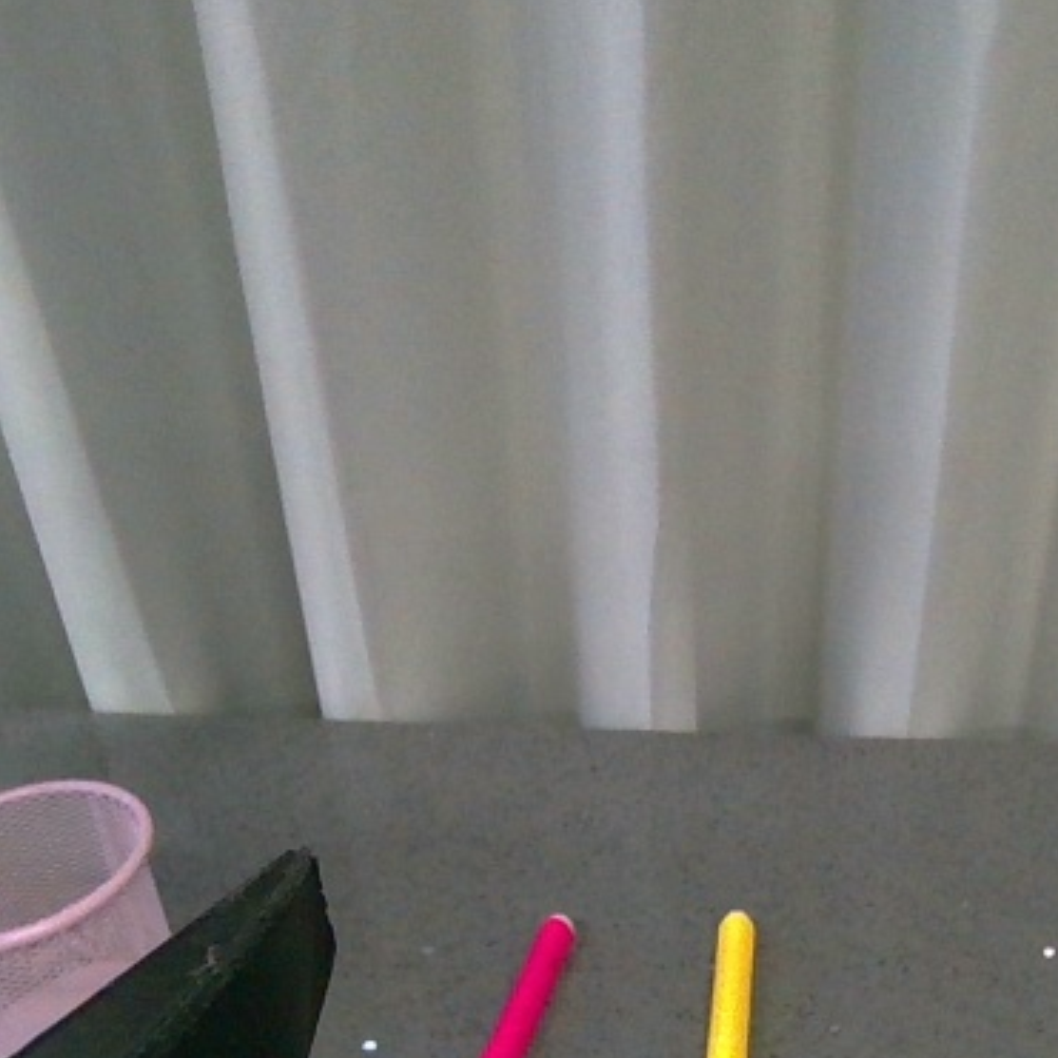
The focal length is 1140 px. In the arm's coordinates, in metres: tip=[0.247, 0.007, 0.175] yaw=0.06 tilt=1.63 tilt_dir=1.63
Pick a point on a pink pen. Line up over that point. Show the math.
Pink pen: pixel (506, 1053)
Spot straight below the gripper: below the picture
Gap right in the picture: about -0.084 m
Gap up in the picture: about 0.239 m
Picture right, in the arm's axes = (cos(yaw), sin(yaw)) = (cos(0.06), sin(0.06)) = (0.998, 0.060)
Picture up, in the arm's axes = (-sin(yaw), cos(yaw)) = (-0.060, 0.998)
Move = gap right * picture right + gap up * picture up = -0.084 * (0.998, 0.060) + 0.239 * (-0.060, 0.998) = (-0.098, 0.233) m
New position = tip + move = (0.247, 0.007) + (-0.098, 0.233) = (0.149, 0.240) m
Length of the move = sqrt((-0.098)^2 + 0.233^2) = 0.253 m
Lined up before the move (within 0.02 m)? 0.253 >= 0.02, so no
